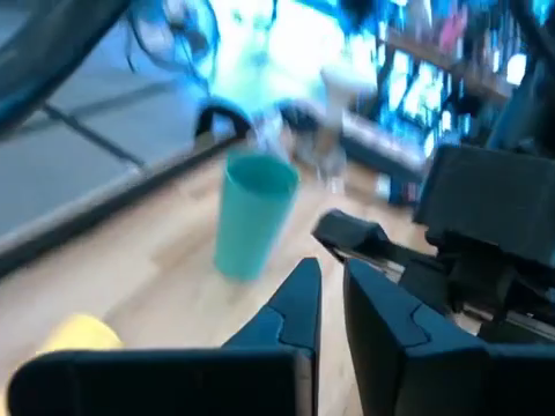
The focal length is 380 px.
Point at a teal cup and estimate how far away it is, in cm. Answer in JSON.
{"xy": [260, 178], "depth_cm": 40.0}
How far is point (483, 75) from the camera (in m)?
1.71
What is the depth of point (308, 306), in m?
0.07
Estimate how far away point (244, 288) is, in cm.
41.1
